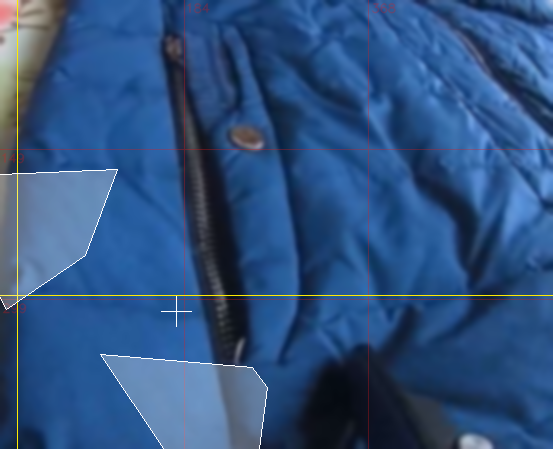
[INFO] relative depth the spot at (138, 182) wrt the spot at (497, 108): -8.4 centimeters.
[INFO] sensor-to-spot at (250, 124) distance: 17.0 centimeters.
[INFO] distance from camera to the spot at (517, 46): 30.2 centimeters.
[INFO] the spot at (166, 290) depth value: 11.5 centimeters.
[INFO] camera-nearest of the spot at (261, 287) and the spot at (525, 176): The spot at (261, 287).
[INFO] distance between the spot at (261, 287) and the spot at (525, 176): 13.6 centimeters.
